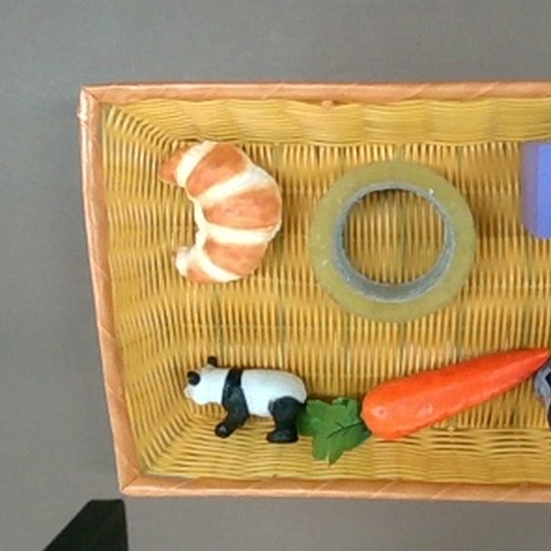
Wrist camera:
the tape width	11.2 cm
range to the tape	49.5 cm
